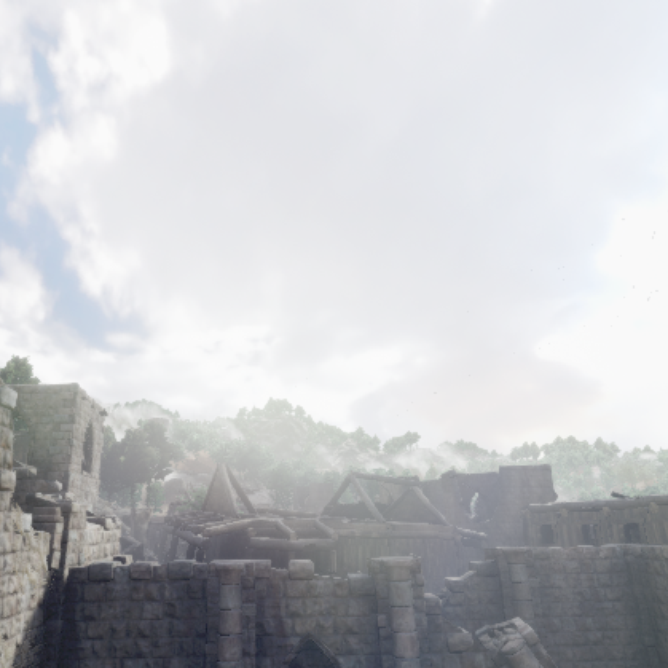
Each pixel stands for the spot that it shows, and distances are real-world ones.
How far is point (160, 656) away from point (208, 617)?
64.9 inches

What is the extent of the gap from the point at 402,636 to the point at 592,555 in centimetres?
1021

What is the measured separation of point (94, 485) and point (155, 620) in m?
18.2

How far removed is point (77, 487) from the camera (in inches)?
991

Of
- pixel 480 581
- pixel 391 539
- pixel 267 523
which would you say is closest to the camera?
pixel 480 581

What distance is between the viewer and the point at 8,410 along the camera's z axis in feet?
36.7

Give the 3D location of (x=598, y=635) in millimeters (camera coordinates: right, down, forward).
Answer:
(9267, 10864, 18884)

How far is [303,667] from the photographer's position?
43.7ft

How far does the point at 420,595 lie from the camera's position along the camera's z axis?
45.5ft

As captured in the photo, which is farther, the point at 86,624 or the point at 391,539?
the point at 391,539

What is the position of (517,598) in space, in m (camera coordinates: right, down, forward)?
(6.40, 9.56, 18.62)

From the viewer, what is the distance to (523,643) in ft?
44.8

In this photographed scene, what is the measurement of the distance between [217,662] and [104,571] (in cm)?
399

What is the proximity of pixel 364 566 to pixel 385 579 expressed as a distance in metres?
16.1

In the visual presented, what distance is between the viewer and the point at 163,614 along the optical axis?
516 inches

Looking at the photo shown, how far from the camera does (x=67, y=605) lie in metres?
12.9

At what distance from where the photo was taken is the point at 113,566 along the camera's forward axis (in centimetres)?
1337

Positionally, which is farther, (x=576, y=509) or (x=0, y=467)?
(x=576, y=509)

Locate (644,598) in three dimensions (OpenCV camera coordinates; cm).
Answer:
(1092, 959, 1925)

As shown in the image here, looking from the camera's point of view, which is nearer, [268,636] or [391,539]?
[268,636]

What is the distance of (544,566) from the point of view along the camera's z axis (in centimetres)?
1956

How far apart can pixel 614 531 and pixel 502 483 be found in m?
14.2

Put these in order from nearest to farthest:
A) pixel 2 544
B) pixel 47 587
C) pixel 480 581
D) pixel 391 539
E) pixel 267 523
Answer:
1. pixel 2 544
2. pixel 47 587
3. pixel 480 581
4. pixel 267 523
5. pixel 391 539
